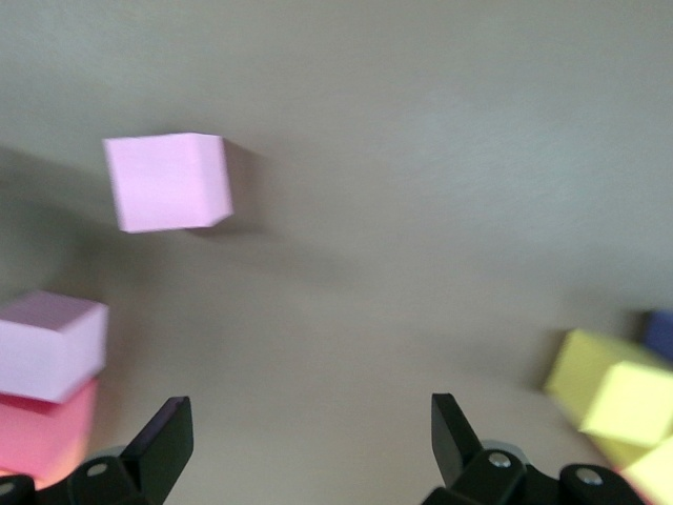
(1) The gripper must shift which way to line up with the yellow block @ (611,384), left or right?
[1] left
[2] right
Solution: 2
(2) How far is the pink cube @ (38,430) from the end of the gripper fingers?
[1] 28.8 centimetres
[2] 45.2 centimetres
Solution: 1
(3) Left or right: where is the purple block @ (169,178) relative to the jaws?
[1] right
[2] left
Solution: 2
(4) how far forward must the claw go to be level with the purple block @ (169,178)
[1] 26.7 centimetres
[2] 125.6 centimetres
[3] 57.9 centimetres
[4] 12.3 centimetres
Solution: 4
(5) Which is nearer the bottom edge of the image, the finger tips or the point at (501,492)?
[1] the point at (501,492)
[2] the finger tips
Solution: 1
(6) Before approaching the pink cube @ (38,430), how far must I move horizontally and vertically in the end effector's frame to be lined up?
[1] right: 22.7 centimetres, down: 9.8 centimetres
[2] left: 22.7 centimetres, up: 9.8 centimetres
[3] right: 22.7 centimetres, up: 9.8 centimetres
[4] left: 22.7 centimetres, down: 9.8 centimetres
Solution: 4
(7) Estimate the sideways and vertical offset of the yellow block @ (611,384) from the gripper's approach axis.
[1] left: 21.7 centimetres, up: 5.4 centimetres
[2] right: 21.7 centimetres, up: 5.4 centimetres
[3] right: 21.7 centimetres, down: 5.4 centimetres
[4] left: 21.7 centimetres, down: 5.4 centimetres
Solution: 3
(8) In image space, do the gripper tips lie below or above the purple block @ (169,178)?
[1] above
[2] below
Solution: 2
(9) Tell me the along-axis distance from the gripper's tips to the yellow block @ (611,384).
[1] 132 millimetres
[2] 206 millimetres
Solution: 1
